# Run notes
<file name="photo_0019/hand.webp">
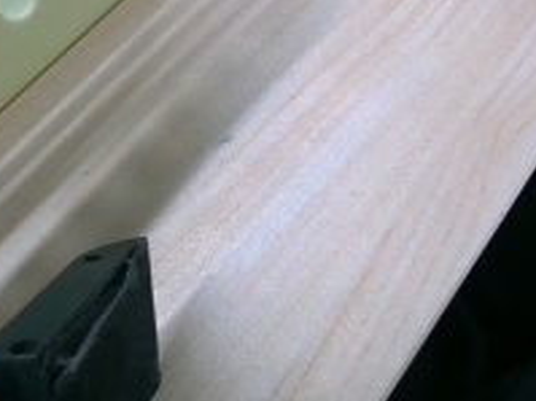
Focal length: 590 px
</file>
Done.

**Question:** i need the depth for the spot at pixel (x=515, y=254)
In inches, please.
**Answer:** It's about 9.4 in away.

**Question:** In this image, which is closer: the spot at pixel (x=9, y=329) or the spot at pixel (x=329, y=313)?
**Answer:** The spot at pixel (x=9, y=329) is nearer.

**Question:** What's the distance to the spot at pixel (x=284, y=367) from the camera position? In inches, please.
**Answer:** Depth: 4.2 in.

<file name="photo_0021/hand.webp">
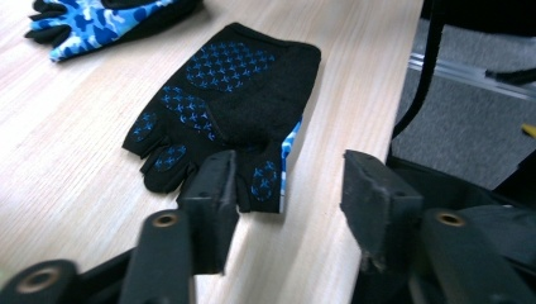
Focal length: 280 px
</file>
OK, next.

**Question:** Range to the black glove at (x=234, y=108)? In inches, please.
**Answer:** It's roughly 5.9 in from the lens.

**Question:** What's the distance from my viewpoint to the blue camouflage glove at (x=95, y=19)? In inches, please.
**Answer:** The camera is 7.0 in from the blue camouflage glove at (x=95, y=19).

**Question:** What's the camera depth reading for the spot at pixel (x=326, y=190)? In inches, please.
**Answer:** 5.6 in or so.

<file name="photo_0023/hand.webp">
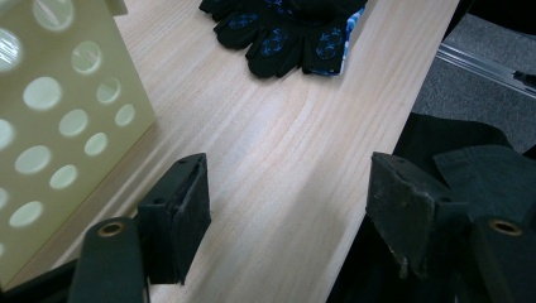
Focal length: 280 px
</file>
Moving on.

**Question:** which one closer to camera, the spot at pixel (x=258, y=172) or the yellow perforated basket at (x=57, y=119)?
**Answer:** The yellow perforated basket at (x=57, y=119) sits closer.

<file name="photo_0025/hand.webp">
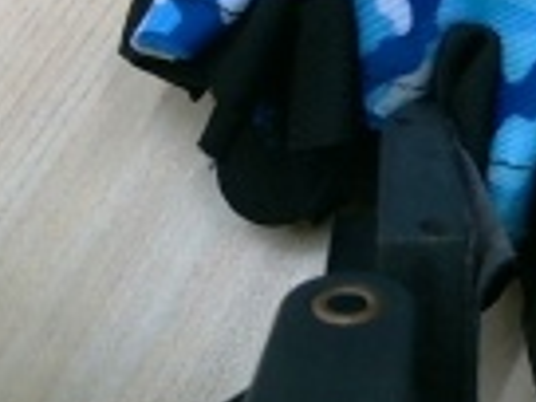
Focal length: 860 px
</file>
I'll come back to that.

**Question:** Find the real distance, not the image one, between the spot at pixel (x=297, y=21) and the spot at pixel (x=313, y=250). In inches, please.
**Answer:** That's roughly 1.4 in.

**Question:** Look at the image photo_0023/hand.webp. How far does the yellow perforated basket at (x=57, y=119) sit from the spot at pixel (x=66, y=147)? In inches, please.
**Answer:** Close to 0.5 in.

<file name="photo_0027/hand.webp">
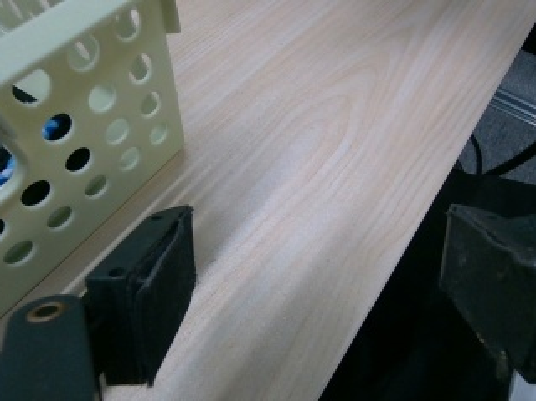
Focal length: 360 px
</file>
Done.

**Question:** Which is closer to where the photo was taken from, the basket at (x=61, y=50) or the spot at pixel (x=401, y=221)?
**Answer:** The nearer one is the basket at (x=61, y=50).

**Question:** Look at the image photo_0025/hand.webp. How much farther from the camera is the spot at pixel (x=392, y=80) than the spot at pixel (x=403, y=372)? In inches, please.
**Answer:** By about 1.2 in.

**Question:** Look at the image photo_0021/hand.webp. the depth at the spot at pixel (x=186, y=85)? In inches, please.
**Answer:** 6.3 in or so.

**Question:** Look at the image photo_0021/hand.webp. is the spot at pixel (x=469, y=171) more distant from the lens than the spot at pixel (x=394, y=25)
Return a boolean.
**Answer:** true

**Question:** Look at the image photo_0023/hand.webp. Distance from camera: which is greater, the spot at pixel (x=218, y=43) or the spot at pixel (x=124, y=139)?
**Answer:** The spot at pixel (x=218, y=43) lies farther out.

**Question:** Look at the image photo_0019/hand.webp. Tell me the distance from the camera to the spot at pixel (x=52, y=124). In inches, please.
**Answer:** The depth is 5.2 in.

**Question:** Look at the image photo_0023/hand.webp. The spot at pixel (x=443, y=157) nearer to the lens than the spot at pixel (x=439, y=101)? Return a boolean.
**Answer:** true

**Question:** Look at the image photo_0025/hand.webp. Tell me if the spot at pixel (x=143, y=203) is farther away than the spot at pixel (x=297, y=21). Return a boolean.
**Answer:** true

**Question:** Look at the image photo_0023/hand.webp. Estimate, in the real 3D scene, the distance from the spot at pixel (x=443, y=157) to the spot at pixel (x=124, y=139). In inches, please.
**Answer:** I get 9.4 in.

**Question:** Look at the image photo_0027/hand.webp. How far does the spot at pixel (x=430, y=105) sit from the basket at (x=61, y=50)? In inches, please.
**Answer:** About 6.7 in, straight-line.

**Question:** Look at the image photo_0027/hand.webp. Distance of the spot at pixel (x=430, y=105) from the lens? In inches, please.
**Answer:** That's 7.3 in.

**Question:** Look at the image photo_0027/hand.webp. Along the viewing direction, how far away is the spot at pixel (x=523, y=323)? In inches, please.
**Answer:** I'd estimate 2.6 in.

